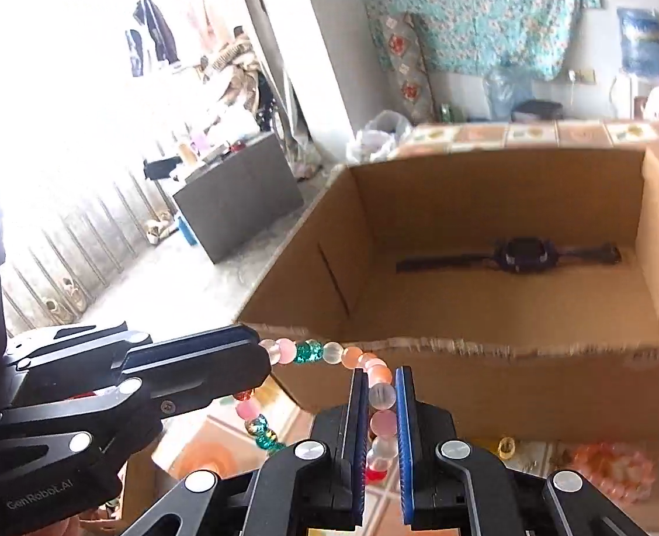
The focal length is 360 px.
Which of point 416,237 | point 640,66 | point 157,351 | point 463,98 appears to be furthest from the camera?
point 463,98

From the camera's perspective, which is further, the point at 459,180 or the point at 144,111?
the point at 144,111

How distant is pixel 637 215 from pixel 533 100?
68.46 inches

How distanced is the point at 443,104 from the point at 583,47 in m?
0.909

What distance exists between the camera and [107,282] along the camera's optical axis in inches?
81.07

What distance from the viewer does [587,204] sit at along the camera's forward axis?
0.829ft

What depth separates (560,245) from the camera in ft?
0.928

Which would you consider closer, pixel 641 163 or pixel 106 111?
pixel 641 163

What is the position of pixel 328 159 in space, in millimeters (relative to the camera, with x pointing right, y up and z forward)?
(-17, 608, 1959)

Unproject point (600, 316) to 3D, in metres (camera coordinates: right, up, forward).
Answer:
(0.192, -0.032, 0.202)

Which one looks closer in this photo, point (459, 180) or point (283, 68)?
point (459, 180)

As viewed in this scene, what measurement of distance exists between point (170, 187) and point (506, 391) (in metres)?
1.560

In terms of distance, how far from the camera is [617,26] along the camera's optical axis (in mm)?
1077

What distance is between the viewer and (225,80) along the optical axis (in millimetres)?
1798

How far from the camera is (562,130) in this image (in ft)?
1.482

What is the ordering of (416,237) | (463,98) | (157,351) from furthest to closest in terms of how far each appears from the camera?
(463,98), (416,237), (157,351)

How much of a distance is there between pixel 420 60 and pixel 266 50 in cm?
84.1

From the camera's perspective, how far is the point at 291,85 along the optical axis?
5.788ft

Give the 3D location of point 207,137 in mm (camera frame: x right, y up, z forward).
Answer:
(-647, 672, 1699)

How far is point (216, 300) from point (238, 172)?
0.566 meters

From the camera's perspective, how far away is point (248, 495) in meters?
0.067

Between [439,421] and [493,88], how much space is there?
1.995 meters

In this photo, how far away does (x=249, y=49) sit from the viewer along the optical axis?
177.0 centimetres
